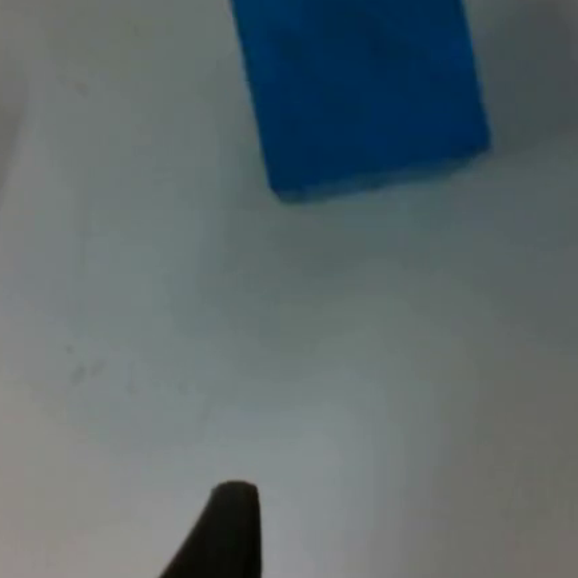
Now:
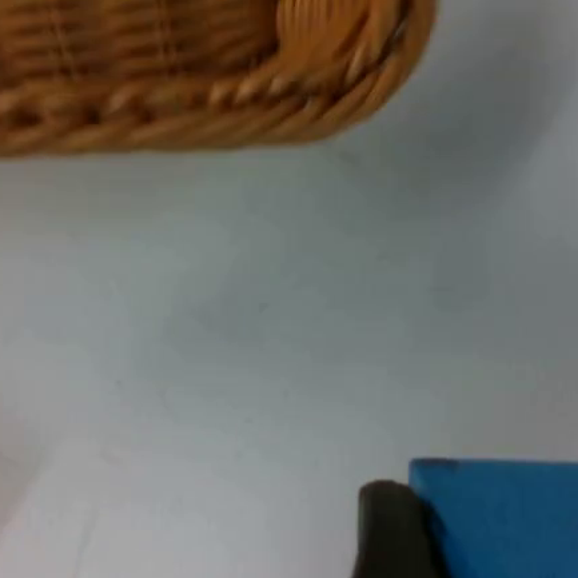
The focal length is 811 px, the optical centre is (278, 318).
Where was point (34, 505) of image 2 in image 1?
[28, 162]
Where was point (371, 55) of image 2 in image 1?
out of view
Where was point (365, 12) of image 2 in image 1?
out of view
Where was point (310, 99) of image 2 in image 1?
out of view
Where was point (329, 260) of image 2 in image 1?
out of view
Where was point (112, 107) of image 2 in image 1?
out of view
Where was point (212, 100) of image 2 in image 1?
out of view
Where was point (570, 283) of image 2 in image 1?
out of view
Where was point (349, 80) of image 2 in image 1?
out of view
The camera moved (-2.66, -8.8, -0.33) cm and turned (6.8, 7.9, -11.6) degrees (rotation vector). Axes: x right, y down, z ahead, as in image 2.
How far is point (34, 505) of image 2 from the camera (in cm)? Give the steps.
Match in image 1: (28, 162)
Lens distortion: small
Corrected for the turn = (28, 162) rotated by (-6.8, -7.9, 11.6) degrees = (-65, 194)
Shift in y = 194 − 505 = -311 px
Pixels from centre = 194 − 318 = -124 px
Depth = (focal length × move down − pixels from centre × move ahead) / shift = (811 × (-8.8) − (-124) × (-0.33)) / (-311) = (-7136.8 − 40.92) / (-311) = -7177.72 / (-311) = 23.1 cm
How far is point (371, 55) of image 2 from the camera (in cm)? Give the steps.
Match in image 1: out of view, so can't triangulate
Depth by eye ≈ 16.5 cm
